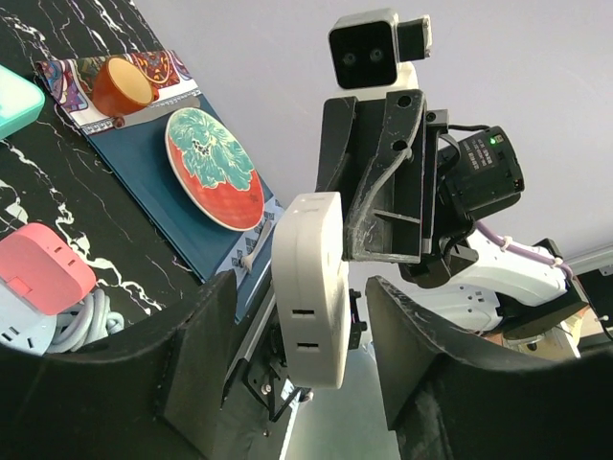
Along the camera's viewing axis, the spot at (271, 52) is 26.3 inches out.
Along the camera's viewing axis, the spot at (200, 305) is 4.1 inches out.
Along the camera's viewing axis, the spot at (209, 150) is 24.7 inches out.
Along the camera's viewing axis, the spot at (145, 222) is 18.1 inches out.
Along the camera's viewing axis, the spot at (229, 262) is 22.4 inches out.
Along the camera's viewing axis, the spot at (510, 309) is 19.4 inches out.
